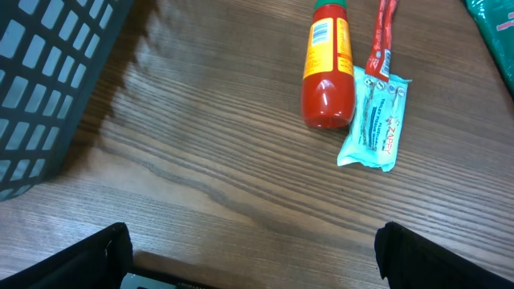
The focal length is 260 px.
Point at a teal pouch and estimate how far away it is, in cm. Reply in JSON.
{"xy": [370, 145], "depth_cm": 30.8}
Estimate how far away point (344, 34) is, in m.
0.297
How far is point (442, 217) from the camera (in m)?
0.332
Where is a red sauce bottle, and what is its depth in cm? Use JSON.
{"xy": [329, 84], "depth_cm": 28.2}
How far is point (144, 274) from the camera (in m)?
0.300
